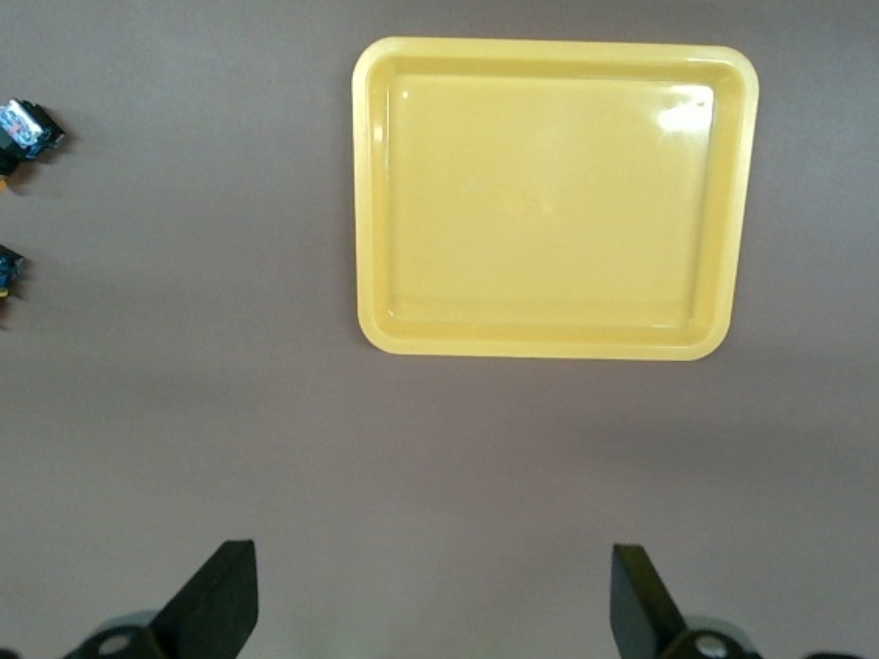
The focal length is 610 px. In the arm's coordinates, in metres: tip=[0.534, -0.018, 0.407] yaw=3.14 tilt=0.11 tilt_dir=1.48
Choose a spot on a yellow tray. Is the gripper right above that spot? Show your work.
Yellow tray: at (550, 188)
Spot straight below the gripper: (468, 303)
Error right in the picture ≈ 0.075 m
Error up in the picture ≈ 0.103 m
Picture right, in the arm's axes = (cos(yaw), sin(yaw)) = (cos(3.14), sin(3.14)) = (-1.000, 0.002)
Picture up, in the arm's axes = (-sin(yaw), cos(yaw)) = (-0.002, -1.000)
Move = error right × picture right + error up × picture up = 0.075 × (-1.000, 0.002) + 0.103 × (-0.002, -1.000) = (-0.075, -0.103) m
New position = tip + move = (0.534, -0.018) + (-0.075, -0.103) = (0.459, -0.121) m
Distance to move = √((-0.075)² + (-0.103)²) = 0.127 m
Lined up (within 0.02 m)? 0.127 ≥ 0.02, so no
